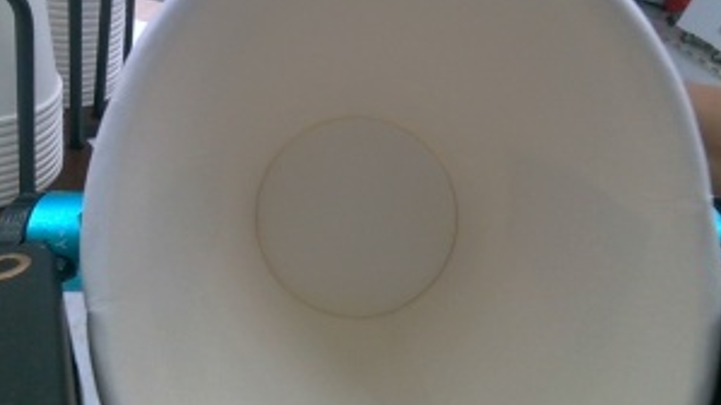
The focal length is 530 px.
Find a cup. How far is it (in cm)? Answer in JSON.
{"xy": [394, 203], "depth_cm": 12.4}
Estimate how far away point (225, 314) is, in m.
0.094
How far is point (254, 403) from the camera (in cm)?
8.8
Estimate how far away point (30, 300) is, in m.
0.063
